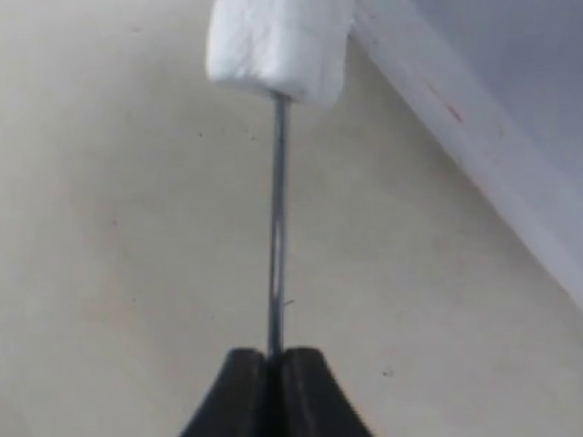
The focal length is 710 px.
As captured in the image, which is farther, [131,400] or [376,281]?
[131,400]

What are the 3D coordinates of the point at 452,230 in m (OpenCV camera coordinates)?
(0.047, 0.004, 0.207)

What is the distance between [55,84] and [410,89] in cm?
14.7

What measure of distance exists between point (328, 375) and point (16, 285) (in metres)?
0.217

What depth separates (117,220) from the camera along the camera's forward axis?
0.869 feet

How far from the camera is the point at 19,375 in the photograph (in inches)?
11.34

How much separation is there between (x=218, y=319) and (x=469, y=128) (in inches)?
4.16

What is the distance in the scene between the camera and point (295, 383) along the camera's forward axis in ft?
0.334

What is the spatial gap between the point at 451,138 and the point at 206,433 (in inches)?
5.47

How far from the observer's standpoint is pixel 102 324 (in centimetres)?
26.8

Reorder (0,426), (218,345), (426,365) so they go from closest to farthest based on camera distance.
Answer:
(426,365) → (218,345) → (0,426)

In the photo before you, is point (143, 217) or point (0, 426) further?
point (0, 426)

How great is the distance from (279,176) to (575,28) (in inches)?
3.80

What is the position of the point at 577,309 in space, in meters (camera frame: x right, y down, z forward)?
(0.076, 0.024, 0.192)

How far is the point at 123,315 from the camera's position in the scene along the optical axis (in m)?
0.264

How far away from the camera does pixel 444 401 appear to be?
0.208 m

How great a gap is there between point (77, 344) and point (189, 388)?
54mm

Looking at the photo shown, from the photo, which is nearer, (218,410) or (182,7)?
(218,410)

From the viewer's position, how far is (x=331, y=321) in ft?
0.736

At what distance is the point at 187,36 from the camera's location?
250 millimetres

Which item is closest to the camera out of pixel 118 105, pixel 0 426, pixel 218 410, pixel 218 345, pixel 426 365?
pixel 218 410

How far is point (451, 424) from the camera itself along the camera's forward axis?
0.679 feet

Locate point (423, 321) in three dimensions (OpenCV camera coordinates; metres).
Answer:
(0.039, 0.030, 0.211)
